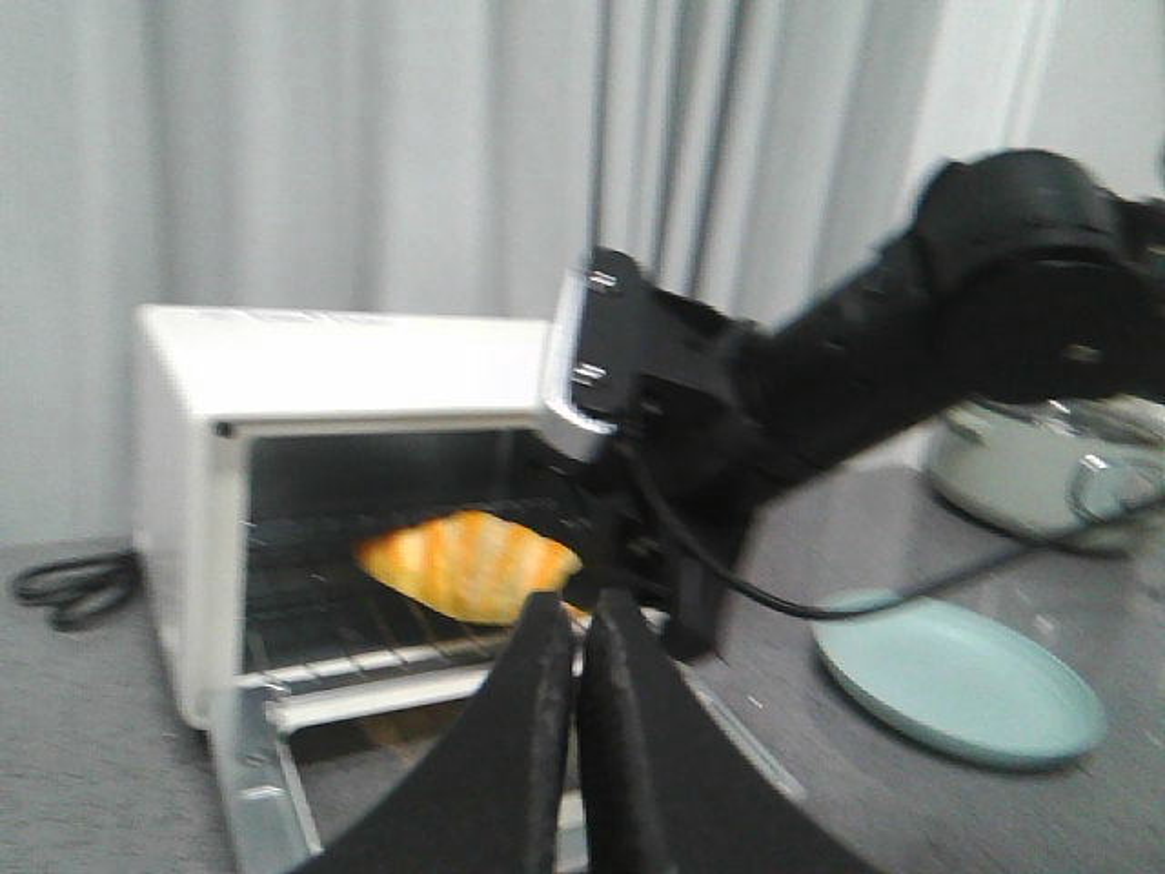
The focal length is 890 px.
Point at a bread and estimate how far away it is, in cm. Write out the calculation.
Position in the image: (470, 565)
Endpoints: (441, 613), (488, 514)
Size in the image = sqrt((488 - 441)^2 + (613 - 514)^2) = 110 px
True size ≈ 6.2 cm
Distance = focal length * true size / size in the image = 890 * 6.2 / 110 = 50.2 cm
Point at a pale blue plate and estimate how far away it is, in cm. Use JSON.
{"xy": [940, 672], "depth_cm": 69.2}
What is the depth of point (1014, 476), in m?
0.963
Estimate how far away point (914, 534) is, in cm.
96.6
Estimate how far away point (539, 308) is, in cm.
86.0
